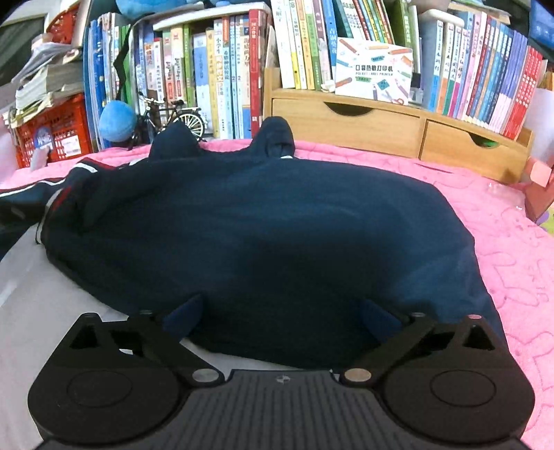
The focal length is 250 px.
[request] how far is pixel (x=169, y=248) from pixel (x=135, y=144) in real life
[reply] ~352 millimeters
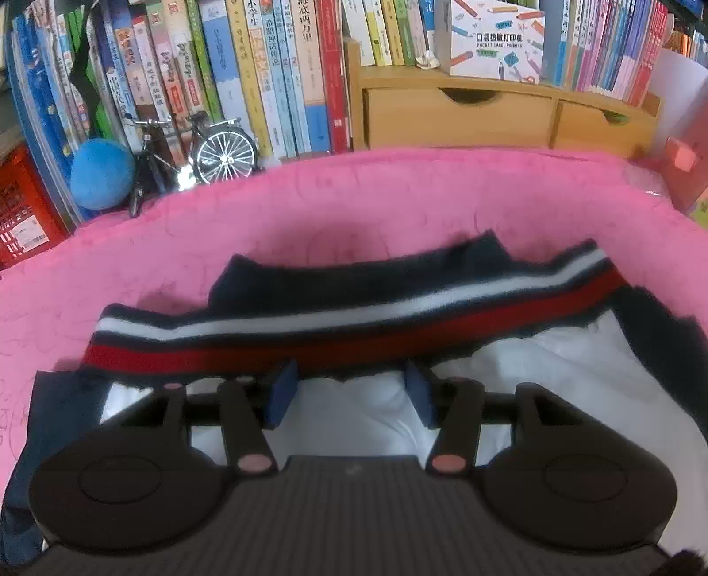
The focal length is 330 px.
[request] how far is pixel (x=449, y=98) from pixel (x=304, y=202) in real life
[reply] ~185 millimeters
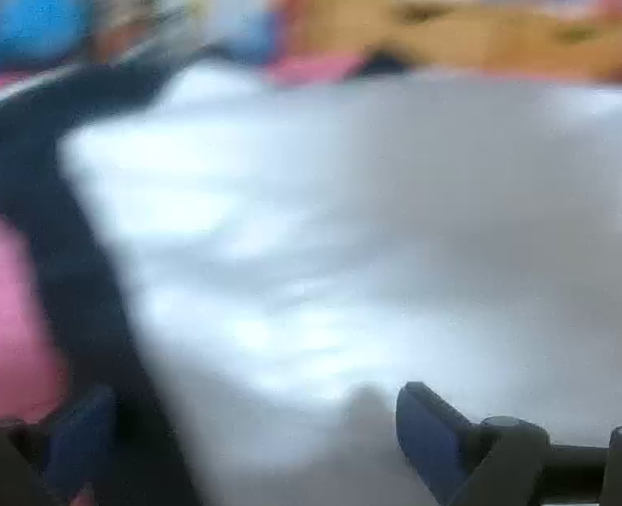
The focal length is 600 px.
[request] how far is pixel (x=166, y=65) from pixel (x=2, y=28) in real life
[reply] ~173 millimeters
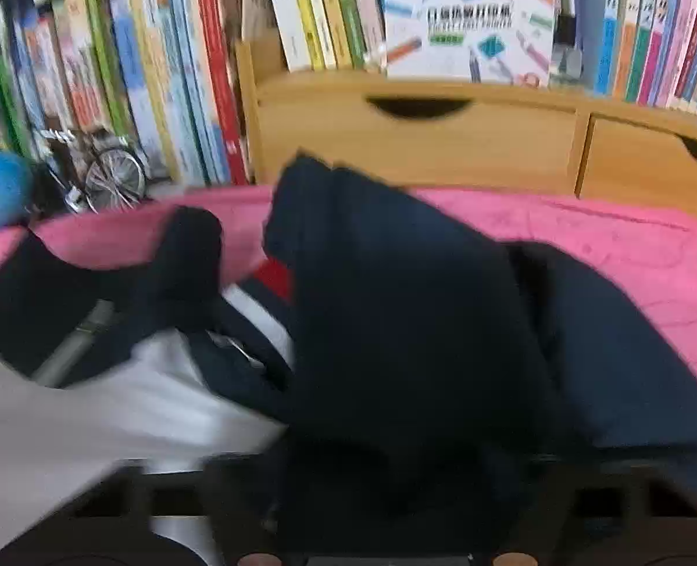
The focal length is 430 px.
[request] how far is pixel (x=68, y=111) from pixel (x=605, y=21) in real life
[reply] ~446 millimeters
